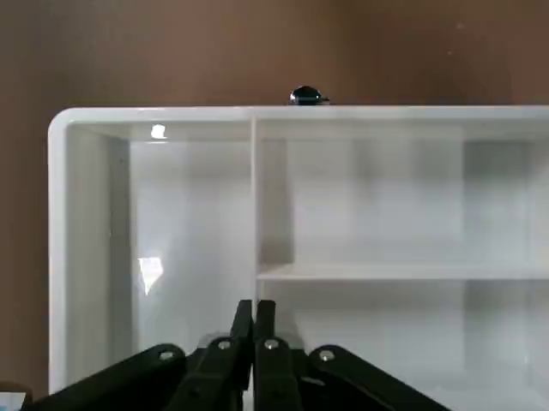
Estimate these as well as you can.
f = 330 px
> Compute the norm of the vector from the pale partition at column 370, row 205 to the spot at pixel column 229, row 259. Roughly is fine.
3 inches.
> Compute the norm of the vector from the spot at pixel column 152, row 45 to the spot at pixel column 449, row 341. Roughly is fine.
12 inches.
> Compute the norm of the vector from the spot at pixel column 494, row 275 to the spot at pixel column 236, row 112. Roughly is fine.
6 inches.
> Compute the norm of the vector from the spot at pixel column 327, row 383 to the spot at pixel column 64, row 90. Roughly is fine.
12 inches.
